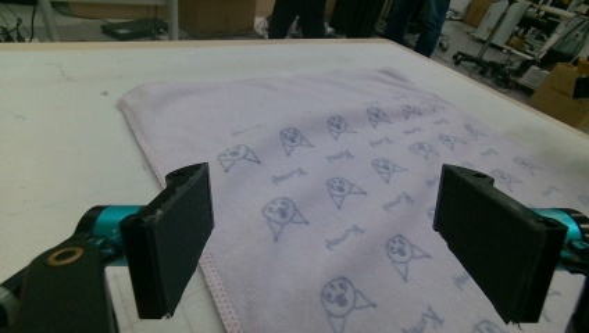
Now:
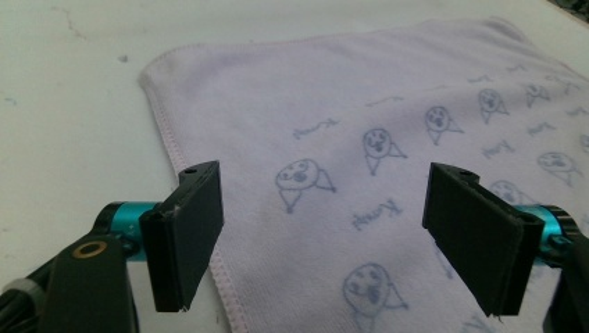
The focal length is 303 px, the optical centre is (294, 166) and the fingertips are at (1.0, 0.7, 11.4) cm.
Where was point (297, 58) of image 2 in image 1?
[236, 91]
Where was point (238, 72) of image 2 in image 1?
[191, 99]
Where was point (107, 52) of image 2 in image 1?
[92, 89]
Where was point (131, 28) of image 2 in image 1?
[109, 74]
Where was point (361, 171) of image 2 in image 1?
[280, 153]
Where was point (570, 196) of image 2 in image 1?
[426, 165]
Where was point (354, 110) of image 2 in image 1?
[276, 119]
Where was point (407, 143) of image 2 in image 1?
[314, 138]
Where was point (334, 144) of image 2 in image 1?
[259, 137]
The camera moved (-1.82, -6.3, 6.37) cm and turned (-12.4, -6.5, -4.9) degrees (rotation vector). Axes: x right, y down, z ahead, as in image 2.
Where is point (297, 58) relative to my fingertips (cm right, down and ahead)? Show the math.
Same point in image 1: (236, 91)
Lens distortion: small
Without the rotation = (236, 91) rotated by (12.4, 6.5, 4.9) degrees = (278, 14)
Shift in y = 14 - 58 = -44 px
Pixels from centre = 14 - 166 = -152 px
Depth = (focal length * move down - pixels from centre * move ahead) / shift = (303 * (-6.3) - (-152) * 6.37) / (-44) = (-1908.9 - (-968.24)) / (-44) = -940.66 / (-44) = 21.4 cm
Right of the camera = (x - centre x) * depth / focal length = (297 - 294) * 21.4 / 303 = 0.2 cm
Down from the camera = (y - centre y) * depth / focal length = (58 - 166) * 21.4 / 303 = -7.6 cm
From the fingertips = (right, down, depth) - fingertips = (0.2, -7.6, 21.4) - (1.0, 0.7, 11.4) = (-0.8, -8.3, 10.0) cm
Is that point where the fingertips would close? no
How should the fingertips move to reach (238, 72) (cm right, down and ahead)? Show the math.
Same point in image 1: (191, 99)
Lens distortion: small
Without the rotation = (191, 99) rotated by (12.4, 6.5, 4.9) degrees = (231, 21)
Shift in y = 21 - 72 = -51 px
Pixels from centre = 21 - 166 = -145 px
Depth = (focal length * move down - pixels from centre * move ahead) / shift = (303 * (-6.3) - (-145) * 6.37) / (-51) = (-1908.9 - (-923.65)) / (-51) = -985.25 / (-51) = 19.3 cm
Right of the camera = (x - centre x) * depth / focal length = (238 - 294) * 19.3 / 303 = -3.6 cm
Down from the camera = (y - centre y) * depth / focal length = (72 - 166) * 19.3 / 303 = -6.0 cm
From the fingertips = (right, down, depth) - fingertips = (-3.6, -6.0, 19.3) - (1.0, 0.7, 11.4) = (-4.6, -6.7, 7.9) cm
Is that point where the fingertips would close? no
